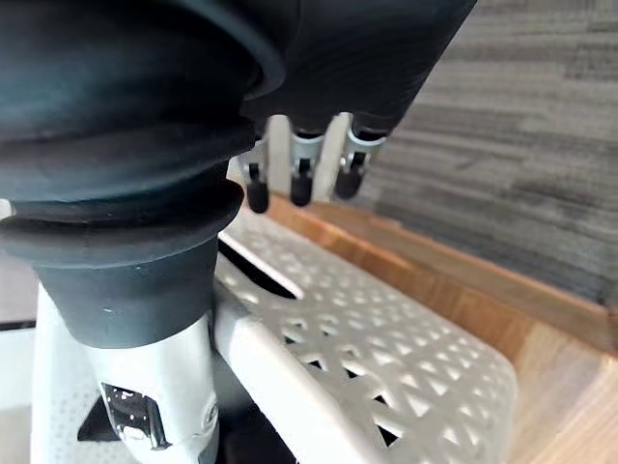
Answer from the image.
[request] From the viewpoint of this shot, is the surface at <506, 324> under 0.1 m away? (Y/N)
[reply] N
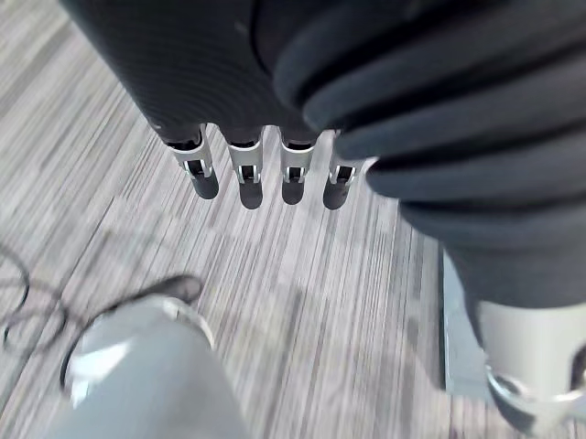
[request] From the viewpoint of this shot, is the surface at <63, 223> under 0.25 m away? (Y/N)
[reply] N
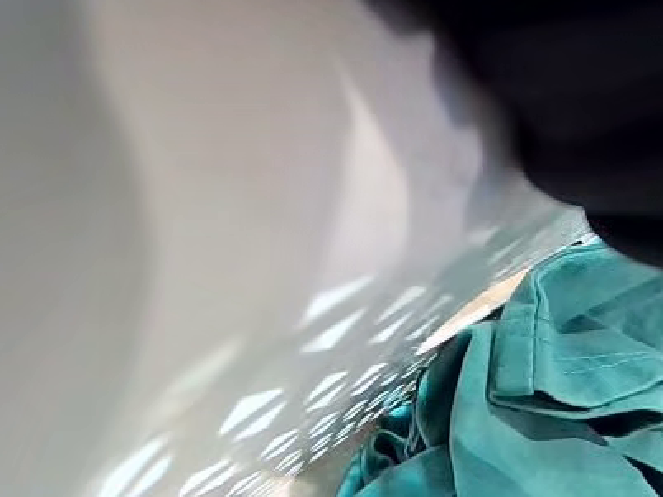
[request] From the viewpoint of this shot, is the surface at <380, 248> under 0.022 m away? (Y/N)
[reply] N
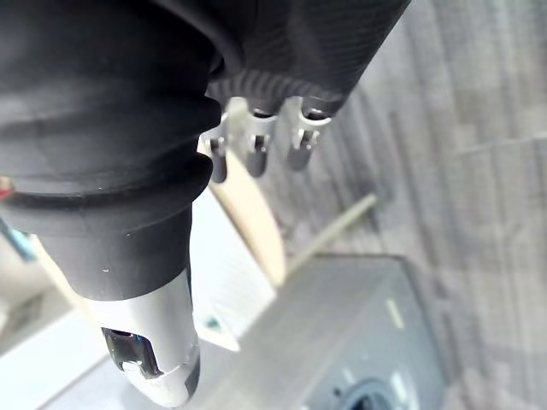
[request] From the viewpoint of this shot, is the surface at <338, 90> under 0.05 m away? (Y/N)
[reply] N
